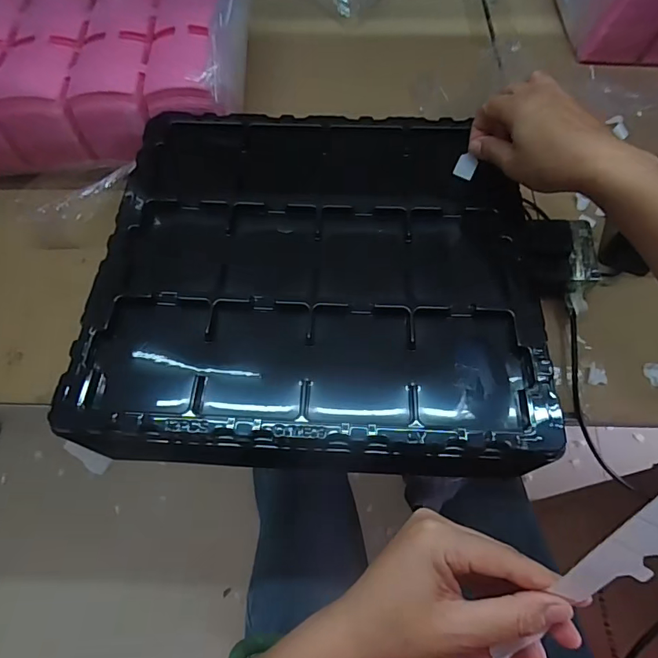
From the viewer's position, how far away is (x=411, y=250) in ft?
1.327

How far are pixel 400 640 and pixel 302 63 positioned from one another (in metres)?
0.710

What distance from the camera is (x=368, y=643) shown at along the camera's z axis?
25.6 centimetres

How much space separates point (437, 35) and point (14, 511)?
1.363 meters

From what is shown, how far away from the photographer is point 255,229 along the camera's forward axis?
16.13 inches

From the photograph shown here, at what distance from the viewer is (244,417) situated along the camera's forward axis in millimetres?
327

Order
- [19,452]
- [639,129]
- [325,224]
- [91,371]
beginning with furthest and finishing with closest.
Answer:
1. [19,452]
2. [639,129]
3. [325,224]
4. [91,371]

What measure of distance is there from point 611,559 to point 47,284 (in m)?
0.592

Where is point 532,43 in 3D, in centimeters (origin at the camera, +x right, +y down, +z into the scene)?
(29.7, -41.8, 65.6)

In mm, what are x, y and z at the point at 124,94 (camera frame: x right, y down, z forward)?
(-213, -245, 468)

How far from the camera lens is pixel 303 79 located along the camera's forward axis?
66.8 cm

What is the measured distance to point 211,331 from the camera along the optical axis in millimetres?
363

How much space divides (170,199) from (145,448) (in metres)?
0.225

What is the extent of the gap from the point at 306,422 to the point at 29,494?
1.139 meters

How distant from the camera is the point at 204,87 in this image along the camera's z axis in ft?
1.491

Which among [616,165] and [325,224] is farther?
[325,224]

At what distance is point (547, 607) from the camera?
0.829ft

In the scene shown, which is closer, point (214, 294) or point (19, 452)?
point (214, 294)

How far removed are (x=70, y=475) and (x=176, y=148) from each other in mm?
1019

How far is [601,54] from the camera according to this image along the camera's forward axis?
60.8cm

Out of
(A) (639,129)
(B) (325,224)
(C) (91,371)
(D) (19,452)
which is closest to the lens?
(C) (91,371)

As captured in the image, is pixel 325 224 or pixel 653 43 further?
pixel 653 43

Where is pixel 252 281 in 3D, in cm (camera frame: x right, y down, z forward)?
(-6.6, -4.1, 38.7)
